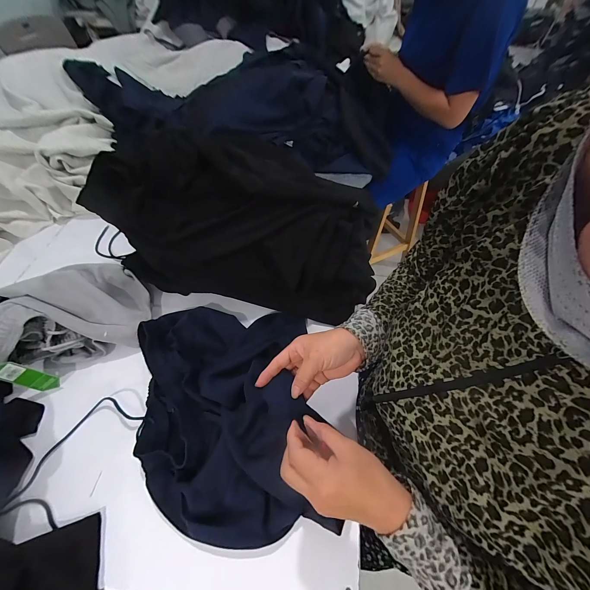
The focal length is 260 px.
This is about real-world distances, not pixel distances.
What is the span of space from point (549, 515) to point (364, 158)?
2.926 feet

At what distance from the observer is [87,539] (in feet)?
1.20

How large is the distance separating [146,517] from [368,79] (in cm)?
124.6

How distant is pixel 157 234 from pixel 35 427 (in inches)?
15.70

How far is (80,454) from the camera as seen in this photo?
42.4 centimetres

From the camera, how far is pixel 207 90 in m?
0.68

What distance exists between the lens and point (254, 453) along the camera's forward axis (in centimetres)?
37.3

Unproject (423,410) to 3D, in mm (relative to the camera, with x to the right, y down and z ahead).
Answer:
(126, 113, 253)

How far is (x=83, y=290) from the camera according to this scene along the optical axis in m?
0.51

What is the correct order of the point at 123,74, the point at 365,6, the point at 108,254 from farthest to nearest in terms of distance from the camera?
the point at 365,6, the point at 123,74, the point at 108,254

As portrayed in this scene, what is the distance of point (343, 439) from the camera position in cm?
27.2

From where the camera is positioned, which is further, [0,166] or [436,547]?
[0,166]

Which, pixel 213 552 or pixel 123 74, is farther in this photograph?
pixel 123 74

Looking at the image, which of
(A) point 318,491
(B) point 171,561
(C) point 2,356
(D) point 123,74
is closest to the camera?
(A) point 318,491

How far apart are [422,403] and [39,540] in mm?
540

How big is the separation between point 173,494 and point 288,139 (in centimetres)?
78.0

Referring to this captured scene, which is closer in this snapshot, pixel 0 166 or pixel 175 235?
pixel 175 235

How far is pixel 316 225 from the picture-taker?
0.50 m

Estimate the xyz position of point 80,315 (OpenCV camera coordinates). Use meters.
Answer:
(-0.410, 0.038, 0.494)

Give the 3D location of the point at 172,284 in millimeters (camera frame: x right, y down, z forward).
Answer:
(-263, -22, 552)

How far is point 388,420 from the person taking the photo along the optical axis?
288 millimetres

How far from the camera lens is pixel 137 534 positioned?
1.215ft

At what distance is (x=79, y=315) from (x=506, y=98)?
7.848ft
